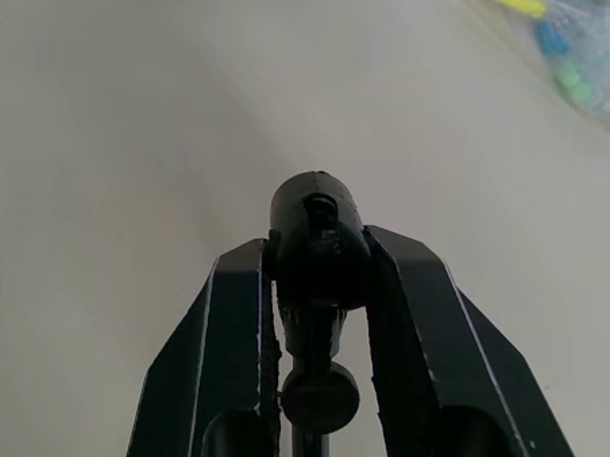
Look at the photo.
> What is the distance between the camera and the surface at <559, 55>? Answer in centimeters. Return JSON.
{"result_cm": 40.2}
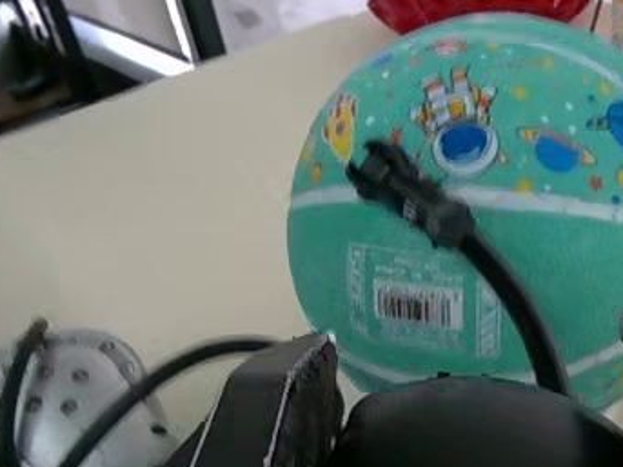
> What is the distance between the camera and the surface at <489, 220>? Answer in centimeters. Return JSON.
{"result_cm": 22.6}
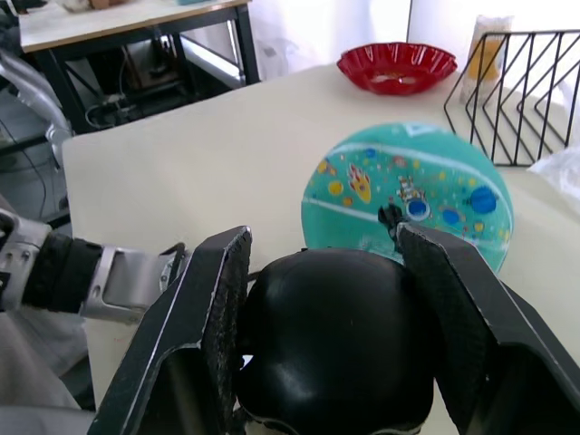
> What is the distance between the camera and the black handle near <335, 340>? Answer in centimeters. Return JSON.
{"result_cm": 6.7}
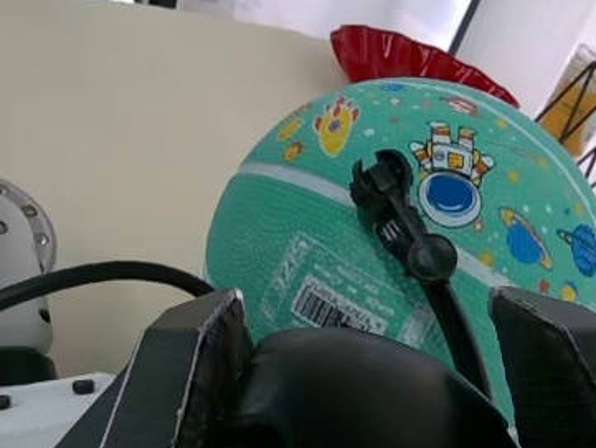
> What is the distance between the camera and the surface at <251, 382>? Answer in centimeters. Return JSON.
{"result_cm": 8.0}
